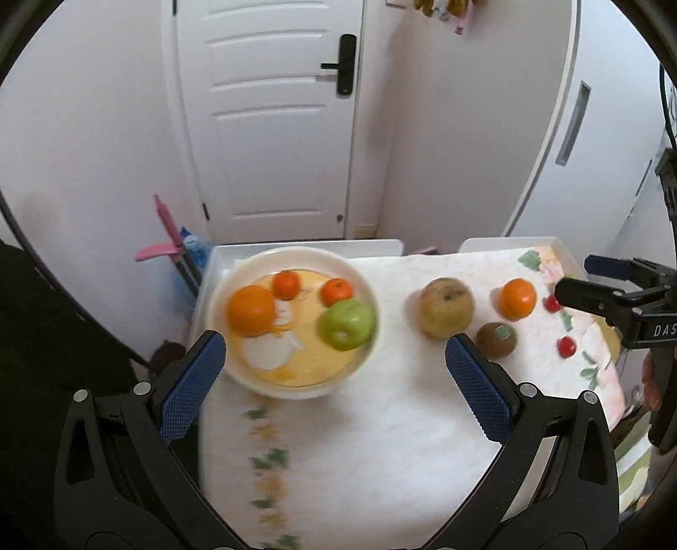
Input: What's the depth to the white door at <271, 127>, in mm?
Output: That's 989 mm.
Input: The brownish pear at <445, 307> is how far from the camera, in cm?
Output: Approximately 26.3 cm.
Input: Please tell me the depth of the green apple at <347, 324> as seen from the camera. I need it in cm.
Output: The green apple at <347, 324> sits about 24.9 cm away.
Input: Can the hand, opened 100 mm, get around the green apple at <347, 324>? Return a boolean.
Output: true
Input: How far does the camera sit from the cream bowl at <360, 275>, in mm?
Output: 320 mm or so.
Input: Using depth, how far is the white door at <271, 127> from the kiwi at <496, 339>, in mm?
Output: They're about 1090 mm apart.
